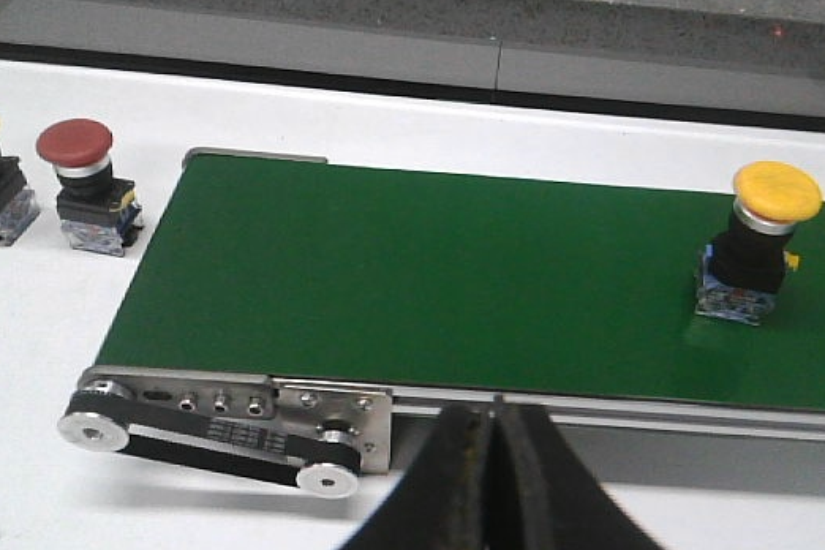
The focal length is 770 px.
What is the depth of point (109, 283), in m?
0.448
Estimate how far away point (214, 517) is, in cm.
36.1
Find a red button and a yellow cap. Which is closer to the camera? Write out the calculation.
Red button: pixel (76, 143), depth ~ 41.8 cm
Yellow cap: pixel (779, 193), depth ~ 33.7 cm
Depths: 33.7 < 41.8
Answer: yellow cap
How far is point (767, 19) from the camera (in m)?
0.556
